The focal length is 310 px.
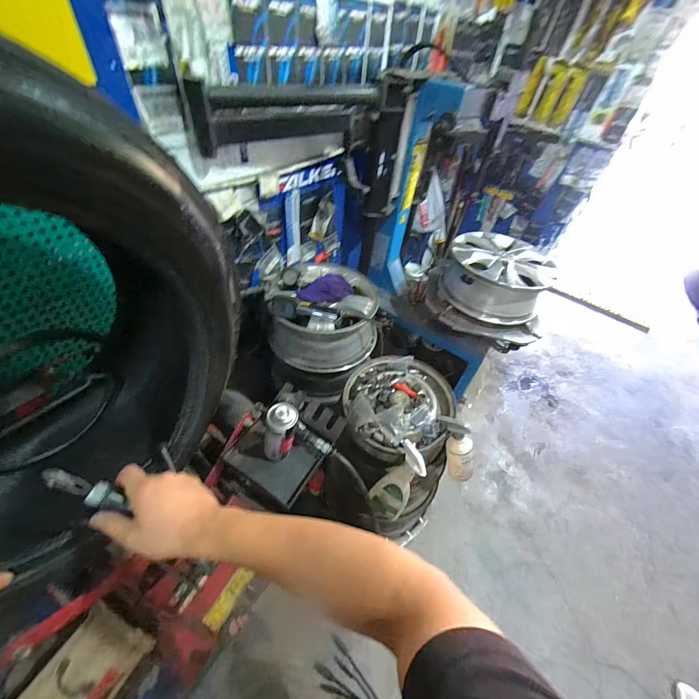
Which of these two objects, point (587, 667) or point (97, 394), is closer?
point (97, 394)

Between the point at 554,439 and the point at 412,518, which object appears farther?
the point at 554,439

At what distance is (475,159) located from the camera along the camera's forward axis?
82.15 inches

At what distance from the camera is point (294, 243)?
4.110 ft

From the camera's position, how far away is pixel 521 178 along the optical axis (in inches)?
80.51

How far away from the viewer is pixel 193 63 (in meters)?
0.70

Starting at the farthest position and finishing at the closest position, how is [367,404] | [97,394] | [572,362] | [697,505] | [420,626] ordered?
[572,362], [697,505], [367,404], [97,394], [420,626]

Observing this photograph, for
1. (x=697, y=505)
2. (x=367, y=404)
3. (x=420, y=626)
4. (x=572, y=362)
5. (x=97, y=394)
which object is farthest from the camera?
(x=572, y=362)

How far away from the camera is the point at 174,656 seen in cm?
97.8

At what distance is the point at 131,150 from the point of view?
34.2cm

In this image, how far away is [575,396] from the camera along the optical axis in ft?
6.50

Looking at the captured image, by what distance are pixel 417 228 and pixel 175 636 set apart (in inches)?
82.23

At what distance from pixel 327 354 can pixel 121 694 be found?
1151 millimetres

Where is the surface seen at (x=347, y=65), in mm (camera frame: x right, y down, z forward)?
(-6, -926, 1026)

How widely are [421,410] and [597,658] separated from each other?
1217mm

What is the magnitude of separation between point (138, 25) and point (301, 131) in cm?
49.1

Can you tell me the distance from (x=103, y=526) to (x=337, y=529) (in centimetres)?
27.7

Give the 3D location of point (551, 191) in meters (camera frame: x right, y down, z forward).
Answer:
(1.266, -0.995, 1.977)

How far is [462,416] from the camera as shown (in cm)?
183.3

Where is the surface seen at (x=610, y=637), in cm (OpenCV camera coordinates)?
(101.1, 111.5, 122.0)

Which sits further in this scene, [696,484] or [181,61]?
[696,484]

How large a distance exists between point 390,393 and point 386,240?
872 mm

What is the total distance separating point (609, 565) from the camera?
1392 mm
